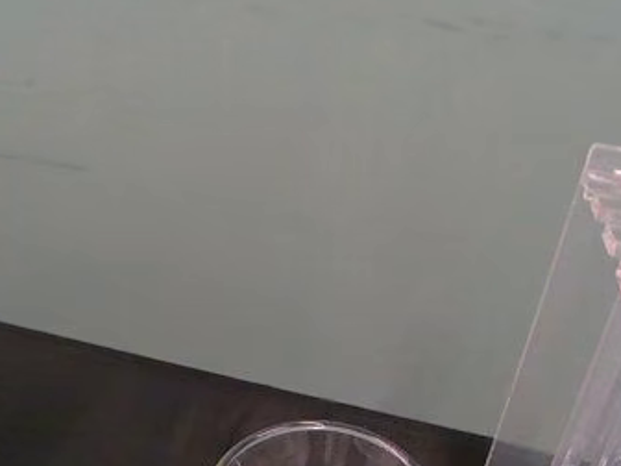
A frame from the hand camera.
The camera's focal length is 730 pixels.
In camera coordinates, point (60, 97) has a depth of 66.4 cm.
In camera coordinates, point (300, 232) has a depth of 68.2 cm.
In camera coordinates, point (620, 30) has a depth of 54.3 cm.
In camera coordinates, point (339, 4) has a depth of 57.6 cm.
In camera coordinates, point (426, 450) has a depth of 37.7 cm.
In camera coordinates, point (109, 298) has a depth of 76.5 cm.
